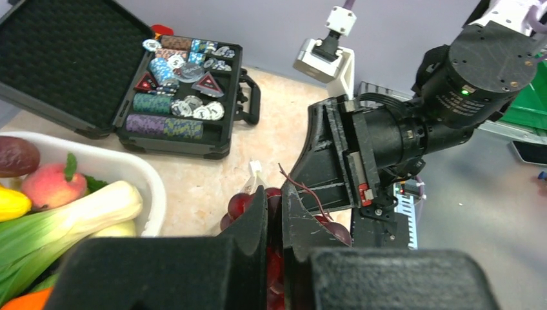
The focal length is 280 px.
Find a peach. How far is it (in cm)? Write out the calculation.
Pixel: (46, 187)
Edges: (45, 165), (62, 205)
Size in the image = sqrt((62 - 45)^2 + (205 - 165)^2) = 43 px
Physical size ≈ 6.0 cm
Distance = focal length * physical size / size in the image = 280 * 6.0 / 43 = 39.1 cm
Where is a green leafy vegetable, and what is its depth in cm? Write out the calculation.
Pixel: (71, 167)
Edges: (67, 181), (73, 154)
Size in the image = sqrt((73 - 67)^2 + (181 - 154)^2) = 28 px
Physical size ≈ 4.0 cm
Distance = focal length * physical size / size in the image = 280 * 4.0 / 28 = 40.0 cm
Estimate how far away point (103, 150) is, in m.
0.384
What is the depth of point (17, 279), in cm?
32.0
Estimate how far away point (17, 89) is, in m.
0.429
